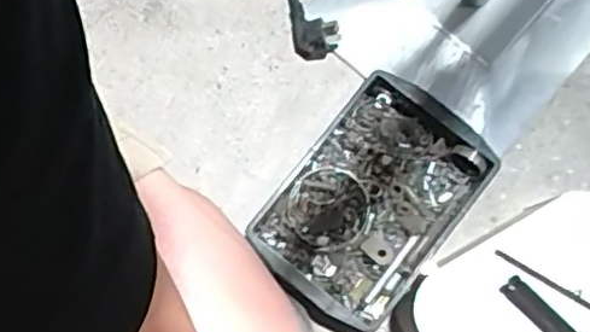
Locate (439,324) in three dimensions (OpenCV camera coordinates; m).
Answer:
(0.146, 0.160, 0.712)

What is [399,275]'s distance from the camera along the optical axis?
2.513ft

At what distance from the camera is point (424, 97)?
31.61 inches

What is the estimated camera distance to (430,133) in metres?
0.81

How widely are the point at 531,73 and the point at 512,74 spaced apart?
0.116 ft

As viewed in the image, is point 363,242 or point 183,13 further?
point 183,13

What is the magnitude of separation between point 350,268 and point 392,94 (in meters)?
0.20

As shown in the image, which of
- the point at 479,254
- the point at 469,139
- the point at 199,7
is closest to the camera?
the point at 479,254

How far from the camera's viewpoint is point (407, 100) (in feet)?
2.65

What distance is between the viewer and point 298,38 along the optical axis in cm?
85.7

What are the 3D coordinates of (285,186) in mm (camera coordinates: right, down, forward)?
(-11, 23, 799)

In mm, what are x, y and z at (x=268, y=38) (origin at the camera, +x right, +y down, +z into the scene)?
(-33, -157, 872)

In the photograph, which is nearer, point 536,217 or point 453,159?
point 536,217

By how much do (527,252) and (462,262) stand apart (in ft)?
0.21

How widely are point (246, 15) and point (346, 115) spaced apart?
18.8 centimetres

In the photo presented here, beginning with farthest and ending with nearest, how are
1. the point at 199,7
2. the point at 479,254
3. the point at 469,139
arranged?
the point at 199,7
the point at 469,139
the point at 479,254

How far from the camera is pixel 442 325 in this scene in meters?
0.71

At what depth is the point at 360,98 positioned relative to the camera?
0.81 m

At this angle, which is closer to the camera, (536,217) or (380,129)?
(536,217)

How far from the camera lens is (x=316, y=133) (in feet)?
2.78

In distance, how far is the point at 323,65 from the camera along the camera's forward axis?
867 millimetres

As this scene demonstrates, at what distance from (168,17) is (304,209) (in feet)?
1.01

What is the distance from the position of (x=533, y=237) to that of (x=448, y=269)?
9.1cm
